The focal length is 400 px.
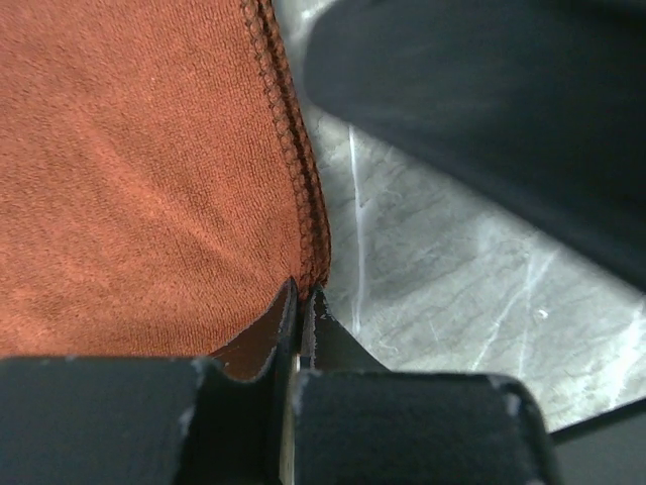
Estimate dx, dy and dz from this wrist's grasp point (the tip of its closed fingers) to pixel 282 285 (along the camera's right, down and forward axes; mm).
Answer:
(-9, -2, 2)

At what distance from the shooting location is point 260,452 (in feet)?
0.199

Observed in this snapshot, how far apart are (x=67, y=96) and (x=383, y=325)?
0.147 meters

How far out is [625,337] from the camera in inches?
7.19

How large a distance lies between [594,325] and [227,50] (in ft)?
0.629

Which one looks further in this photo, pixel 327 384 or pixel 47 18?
pixel 47 18

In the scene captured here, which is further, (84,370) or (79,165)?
(79,165)

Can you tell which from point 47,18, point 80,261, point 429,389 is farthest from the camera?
point 80,261

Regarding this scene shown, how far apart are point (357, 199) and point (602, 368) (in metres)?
0.149

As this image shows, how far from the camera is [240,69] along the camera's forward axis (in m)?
0.127

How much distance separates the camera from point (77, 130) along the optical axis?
0.131 m

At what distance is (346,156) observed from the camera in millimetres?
146

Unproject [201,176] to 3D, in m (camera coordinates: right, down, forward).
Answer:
(-0.042, -0.024, 0.137)

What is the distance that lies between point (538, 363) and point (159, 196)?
0.597 feet

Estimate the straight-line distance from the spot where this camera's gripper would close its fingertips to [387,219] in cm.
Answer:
4.3

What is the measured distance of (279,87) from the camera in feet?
0.427

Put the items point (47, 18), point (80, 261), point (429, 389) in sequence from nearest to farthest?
point (429, 389) < point (47, 18) < point (80, 261)

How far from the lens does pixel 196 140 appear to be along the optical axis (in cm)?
13.3

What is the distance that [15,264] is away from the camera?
14.7 cm

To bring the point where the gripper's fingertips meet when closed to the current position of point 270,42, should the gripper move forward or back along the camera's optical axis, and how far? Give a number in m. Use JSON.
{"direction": "back", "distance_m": 0.023}

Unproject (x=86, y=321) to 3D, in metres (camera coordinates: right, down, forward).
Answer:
(-0.095, 0.031, 0.157)

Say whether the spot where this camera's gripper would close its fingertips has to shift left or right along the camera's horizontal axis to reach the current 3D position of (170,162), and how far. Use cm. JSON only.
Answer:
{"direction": "left", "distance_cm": 4.6}

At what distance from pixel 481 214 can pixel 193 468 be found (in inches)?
5.80

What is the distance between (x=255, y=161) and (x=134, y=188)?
0.044 m

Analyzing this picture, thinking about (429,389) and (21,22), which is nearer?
(429,389)

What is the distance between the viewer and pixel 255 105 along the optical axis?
13.2 centimetres

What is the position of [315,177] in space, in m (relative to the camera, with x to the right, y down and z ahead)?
(-0.002, -0.024, 0.141)
